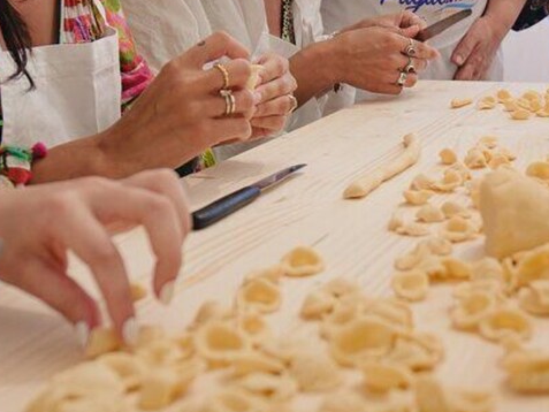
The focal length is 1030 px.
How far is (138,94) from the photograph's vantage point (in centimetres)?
139

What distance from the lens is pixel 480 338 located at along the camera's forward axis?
67 centimetres

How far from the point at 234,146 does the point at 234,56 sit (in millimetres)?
452

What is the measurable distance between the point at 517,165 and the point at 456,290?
475 millimetres

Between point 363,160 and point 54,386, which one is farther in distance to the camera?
point 363,160

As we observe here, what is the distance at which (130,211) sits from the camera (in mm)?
670

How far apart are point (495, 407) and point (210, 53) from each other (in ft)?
2.36

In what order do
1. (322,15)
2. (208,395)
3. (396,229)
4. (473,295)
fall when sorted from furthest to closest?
(322,15) > (396,229) > (473,295) > (208,395)

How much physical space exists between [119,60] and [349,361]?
81 centimetres

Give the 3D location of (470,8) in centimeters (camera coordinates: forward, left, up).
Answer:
(220, -42, 42)

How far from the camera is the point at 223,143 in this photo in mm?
1322

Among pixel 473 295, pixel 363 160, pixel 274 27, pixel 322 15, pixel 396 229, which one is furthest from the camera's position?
pixel 322 15

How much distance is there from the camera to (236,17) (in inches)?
66.4

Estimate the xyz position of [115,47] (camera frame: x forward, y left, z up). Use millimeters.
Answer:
(1298, 201, 200)

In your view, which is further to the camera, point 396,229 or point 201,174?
point 201,174

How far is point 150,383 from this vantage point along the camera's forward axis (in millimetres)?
594

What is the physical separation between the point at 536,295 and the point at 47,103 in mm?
695

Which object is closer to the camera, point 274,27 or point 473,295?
point 473,295

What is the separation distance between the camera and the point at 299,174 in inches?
45.4

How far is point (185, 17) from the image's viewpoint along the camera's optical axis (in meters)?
1.57

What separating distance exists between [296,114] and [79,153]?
73 cm

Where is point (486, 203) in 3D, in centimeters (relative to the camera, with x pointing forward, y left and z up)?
(83, -17, 0)

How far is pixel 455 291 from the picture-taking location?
730mm
